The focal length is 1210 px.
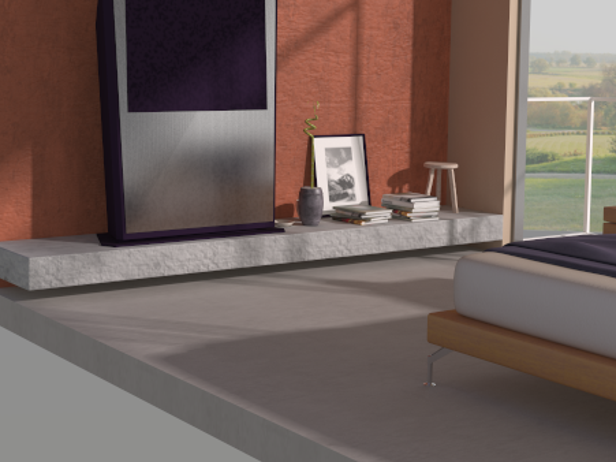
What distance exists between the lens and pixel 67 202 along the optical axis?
282 inches

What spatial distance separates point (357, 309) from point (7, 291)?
1989 millimetres

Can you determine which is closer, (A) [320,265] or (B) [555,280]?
(B) [555,280]

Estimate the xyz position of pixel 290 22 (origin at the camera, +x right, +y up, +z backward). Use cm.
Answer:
(-12, 138, -794)

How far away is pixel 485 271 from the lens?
4.97m

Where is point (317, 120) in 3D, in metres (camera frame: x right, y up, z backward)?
(0.06, 0.75, -8.18)

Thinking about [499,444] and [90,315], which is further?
[90,315]

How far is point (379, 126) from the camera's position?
8516mm

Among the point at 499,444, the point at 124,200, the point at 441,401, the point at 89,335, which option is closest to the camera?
the point at 499,444

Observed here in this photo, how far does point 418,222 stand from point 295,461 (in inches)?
147

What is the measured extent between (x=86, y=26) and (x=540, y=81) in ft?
62.6

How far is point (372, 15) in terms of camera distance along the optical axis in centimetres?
834

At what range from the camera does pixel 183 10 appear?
6.98 m

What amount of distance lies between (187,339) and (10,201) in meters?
1.69

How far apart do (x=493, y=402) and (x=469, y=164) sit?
13.0 feet

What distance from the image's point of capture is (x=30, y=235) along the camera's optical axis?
7046mm

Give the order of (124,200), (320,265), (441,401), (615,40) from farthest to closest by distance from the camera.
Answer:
(615,40) > (320,265) > (124,200) > (441,401)

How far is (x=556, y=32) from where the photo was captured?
24.9 m

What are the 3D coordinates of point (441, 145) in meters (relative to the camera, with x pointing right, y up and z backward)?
(0.98, 0.63, -8.89)

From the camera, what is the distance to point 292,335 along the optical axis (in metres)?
6.04

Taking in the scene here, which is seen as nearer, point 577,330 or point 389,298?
point 577,330

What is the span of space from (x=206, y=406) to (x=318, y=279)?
2502mm

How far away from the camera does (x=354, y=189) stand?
8.36m
